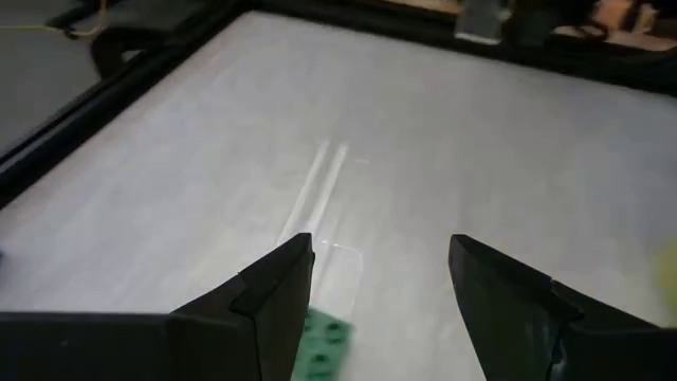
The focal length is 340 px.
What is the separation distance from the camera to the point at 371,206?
25.1 centimetres

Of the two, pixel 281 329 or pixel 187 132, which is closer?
pixel 281 329

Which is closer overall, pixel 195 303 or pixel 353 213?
pixel 195 303

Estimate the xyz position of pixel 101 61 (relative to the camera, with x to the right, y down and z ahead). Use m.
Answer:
(-0.236, -0.130, 0.333)

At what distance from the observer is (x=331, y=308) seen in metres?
0.199

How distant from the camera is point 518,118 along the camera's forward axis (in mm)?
338

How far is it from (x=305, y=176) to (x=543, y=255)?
0.179 metres

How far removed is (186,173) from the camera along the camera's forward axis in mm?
261

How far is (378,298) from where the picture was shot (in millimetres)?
205

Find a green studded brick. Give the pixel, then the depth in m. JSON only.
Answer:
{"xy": [322, 344], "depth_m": 0.168}

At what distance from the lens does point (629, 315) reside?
6.0 centimetres

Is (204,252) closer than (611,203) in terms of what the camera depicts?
Yes

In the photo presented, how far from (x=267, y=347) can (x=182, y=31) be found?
0.402m

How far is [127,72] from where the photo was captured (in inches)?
12.73

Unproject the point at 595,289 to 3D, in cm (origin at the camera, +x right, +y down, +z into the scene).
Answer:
(16.4, 6.2, 22.0)

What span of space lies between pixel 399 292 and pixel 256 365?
0.518 ft

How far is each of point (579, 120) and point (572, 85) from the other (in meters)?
0.070

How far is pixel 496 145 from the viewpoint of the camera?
307 mm
